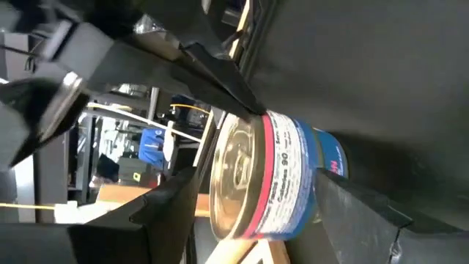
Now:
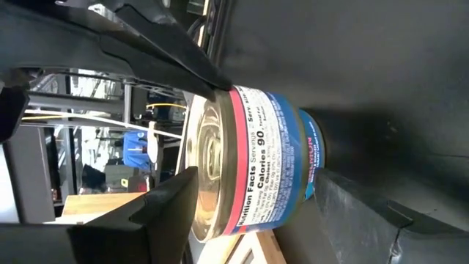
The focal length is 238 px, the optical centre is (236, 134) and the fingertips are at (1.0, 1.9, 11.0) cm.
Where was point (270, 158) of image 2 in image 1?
[291, 177]
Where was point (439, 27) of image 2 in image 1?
out of view
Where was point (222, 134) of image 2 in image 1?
[253, 152]
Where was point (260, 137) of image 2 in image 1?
[284, 158]
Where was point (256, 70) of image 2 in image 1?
[285, 87]
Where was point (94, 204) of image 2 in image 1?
[124, 194]
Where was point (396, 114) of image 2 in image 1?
[423, 151]
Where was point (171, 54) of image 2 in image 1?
[222, 82]
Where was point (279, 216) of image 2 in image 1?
[292, 229]
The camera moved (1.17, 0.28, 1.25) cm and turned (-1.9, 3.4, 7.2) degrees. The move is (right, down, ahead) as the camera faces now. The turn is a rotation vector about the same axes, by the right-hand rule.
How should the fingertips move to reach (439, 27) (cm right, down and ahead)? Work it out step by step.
In image 1: out of view, so can't triangulate
Depth by eye ~ 10.5 cm
Right of the camera ~ 9.1 cm
Down from the camera ~ -4.8 cm
From the fingertips = (right, down, depth) - fingertips = (9.1, -4.8, 10.5) - (1.0, 1.9, 11.0) = (8.1, -6.7, -0.5) cm
Is that point where the fingertips would close? no
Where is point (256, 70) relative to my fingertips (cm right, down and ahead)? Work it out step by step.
In image 1: (285, 87)
Lens distortion: small
Without the rotation = (285, 87) rotated by (1.9, -3.4, -7.2) degrees = (264, 74)
Shift in x = 264 - 256 = 8 px, too small to triangulate
Depth by eye ~ 25.7 cm
Right of the camera = (x - centre x) * depth / focal length = (256 - 236) * 25.7 / 238 = 2.2 cm
Down from the camera = (y - centre y) * depth / focal length = (70 - 134) * 25.7 / 238 = -6.9 cm
From the fingertips = (right, down, depth) - fingertips = (2.2, -6.9, 25.7) - (1.0, 1.9, 11.0) = (1.2, -8.8, 14.7) cm
Is that point where the fingertips would close? no
